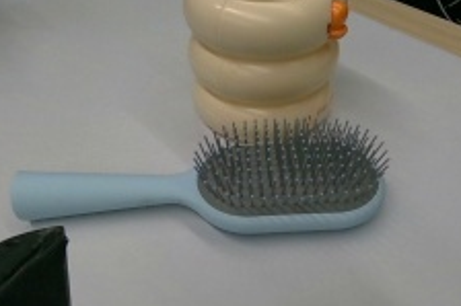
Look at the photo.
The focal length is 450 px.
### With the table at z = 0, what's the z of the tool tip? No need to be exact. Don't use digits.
Twelve centimetres.

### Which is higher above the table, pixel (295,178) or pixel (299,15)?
Pixel (299,15).

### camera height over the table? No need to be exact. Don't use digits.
Twenty-one centimetres.

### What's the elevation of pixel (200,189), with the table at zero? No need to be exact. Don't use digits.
Two centimetres.

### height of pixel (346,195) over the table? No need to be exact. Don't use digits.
Two centimetres.

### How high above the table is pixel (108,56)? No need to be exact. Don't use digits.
Zero centimetres.

